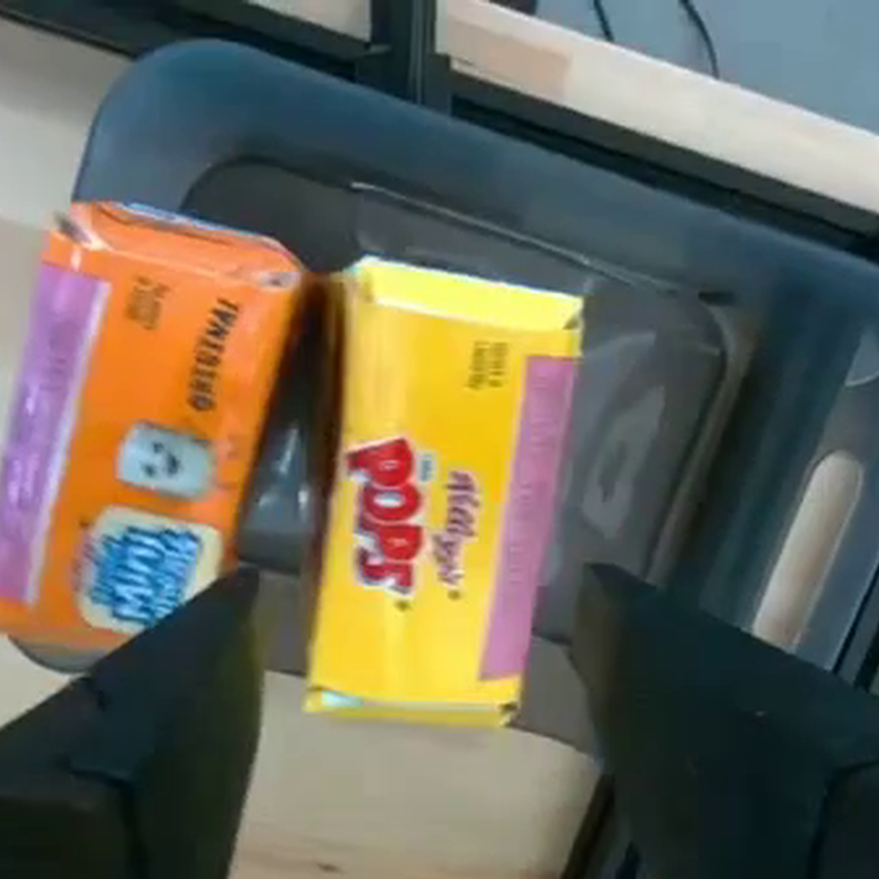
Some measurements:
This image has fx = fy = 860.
Where, right or left, would the grey bin at column 809, row 344 be in a top-bottom flipped copy of the picture?
A) right
B) left
-> A
In a horizontally flipped, selfie-style version of this photo, is the orange carton at column 124, row 425 on the left or right?
A) left
B) right
-> B
A puck slides from the grey bin at column 809, row 344 horizontally toward the right border of the image. Will it go over the image's central vertical line?
A) yes
B) no
-> B
